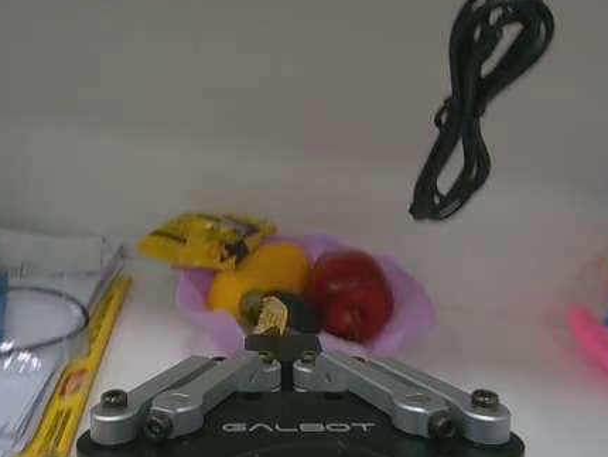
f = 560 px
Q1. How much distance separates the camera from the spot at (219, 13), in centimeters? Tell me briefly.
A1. Measured from the camera, the spot at (219, 13) is 48.7 cm away.

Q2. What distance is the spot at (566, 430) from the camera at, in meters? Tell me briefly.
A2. The spot at (566, 430) lies at roughly 0.405 m from the camera.

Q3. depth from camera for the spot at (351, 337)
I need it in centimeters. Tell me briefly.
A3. The distance between the lens and the spot at (351, 337) is 44.5 cm.

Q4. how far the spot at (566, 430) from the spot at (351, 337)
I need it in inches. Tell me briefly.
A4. The distance of the spot at (566, 430) from the spot at (351, 337) is about 6.3 in.

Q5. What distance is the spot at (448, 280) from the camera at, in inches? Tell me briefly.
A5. The camera sees the spot at (448, 280) at a depth of 22.0 in.

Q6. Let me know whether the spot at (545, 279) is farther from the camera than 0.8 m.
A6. No.

